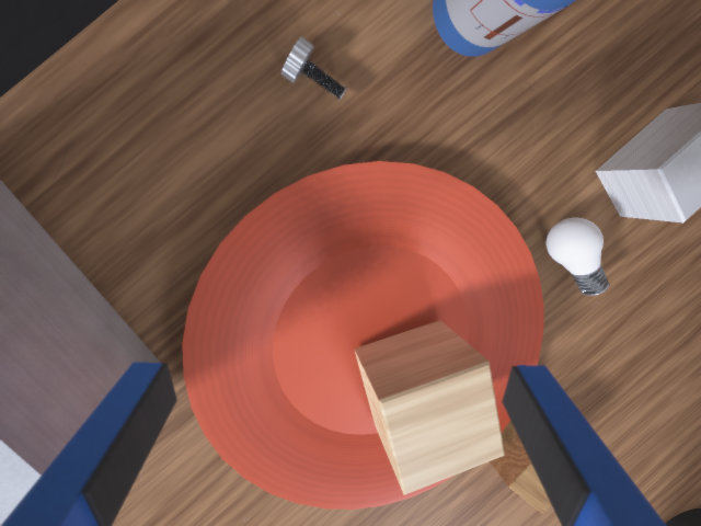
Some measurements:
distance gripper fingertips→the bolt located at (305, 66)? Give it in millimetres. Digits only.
145
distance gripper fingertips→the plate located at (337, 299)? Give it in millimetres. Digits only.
107
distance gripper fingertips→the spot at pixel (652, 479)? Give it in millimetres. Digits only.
353
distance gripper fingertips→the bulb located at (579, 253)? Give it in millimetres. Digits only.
174
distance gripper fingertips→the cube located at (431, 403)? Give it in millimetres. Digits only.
83
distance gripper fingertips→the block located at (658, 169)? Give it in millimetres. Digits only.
204
